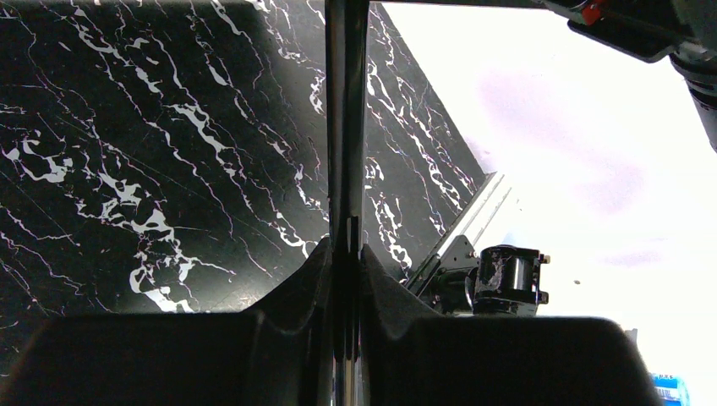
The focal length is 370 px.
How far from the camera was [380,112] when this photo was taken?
540mm

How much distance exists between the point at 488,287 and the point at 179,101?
392 mm

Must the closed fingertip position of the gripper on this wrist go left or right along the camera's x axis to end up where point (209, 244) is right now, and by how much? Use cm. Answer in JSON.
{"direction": "left", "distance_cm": 13.6}

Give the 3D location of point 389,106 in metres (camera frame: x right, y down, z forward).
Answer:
(0.057, -0.153, 0.556)

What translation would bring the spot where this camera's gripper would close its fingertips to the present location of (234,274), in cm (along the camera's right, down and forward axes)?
(-11.3, 4.9, 21.1)

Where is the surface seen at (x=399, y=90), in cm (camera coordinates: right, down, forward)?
(7.5, -18.3, 57.9)

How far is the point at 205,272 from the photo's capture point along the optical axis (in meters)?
0.345

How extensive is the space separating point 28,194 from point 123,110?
0.345ft

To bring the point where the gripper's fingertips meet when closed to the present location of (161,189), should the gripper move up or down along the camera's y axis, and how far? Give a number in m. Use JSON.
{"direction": "up", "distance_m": 0.034}

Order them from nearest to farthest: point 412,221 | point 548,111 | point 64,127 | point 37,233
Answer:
point 37,233 < point 64,127 < point 412,221 < point 548,111

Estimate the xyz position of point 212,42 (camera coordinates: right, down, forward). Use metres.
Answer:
(-0.156, -0.183, 0.405)

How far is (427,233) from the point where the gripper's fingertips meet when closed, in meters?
0.408

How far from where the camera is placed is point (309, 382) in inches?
2.63

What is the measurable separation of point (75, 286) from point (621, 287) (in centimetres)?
83.0

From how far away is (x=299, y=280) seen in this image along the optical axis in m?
0.101

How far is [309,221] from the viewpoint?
42.5 cm

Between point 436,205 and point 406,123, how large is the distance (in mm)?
136

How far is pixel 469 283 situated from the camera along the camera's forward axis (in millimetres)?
469

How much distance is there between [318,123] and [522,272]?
303 millimetres

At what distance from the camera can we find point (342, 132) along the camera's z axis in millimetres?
88

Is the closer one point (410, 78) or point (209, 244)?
point (209, 244)

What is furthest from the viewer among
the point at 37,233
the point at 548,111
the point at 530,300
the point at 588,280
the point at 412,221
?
the point at 588,280

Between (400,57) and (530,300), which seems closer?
(530,300)

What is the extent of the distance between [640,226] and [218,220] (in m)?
0.652

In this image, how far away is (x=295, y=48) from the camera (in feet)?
1.556

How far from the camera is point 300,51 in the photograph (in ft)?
1.566

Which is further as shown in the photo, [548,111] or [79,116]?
[548,111]
